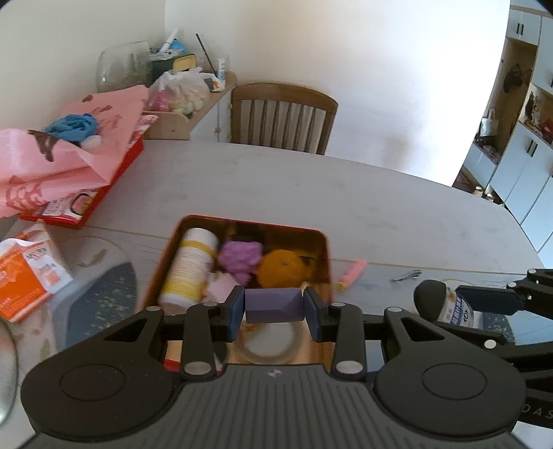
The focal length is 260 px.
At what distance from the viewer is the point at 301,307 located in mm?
131

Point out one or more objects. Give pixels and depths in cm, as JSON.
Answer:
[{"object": "tape roll", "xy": [273, 342], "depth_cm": 24.1}, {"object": "purple block", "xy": [275, 306], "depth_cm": 13.1}, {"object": "red tin", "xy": [323, 242], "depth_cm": 30.9}, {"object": "wooden chair", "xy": [282, 117], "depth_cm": 107.6}, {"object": "pink tube", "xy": [353, 275], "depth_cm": 33.2}, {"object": "metal nail clipper", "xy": [406, 275], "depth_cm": 35.4}]

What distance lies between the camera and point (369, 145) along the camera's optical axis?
1.182m

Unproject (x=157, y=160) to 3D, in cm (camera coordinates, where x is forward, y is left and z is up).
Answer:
(51.0, 25.3, 15.2)

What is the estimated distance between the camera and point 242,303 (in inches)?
5.07

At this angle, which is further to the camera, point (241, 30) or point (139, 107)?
point (241, 30)

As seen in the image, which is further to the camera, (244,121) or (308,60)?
(244,121)

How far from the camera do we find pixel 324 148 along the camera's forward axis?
3.624 ft

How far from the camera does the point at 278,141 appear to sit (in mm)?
1152

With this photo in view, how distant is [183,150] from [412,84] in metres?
1.051

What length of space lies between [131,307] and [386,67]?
1228 mm

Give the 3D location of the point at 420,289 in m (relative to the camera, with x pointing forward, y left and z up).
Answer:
(0.145, -0.095, -0.039)

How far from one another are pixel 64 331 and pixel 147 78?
770 mm

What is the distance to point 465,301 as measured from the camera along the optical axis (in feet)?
0.458

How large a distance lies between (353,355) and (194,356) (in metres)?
0.045

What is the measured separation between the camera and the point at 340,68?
936mm

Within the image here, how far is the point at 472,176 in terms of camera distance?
7.643 ft

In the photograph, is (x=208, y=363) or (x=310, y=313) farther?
(x=310, y=313)
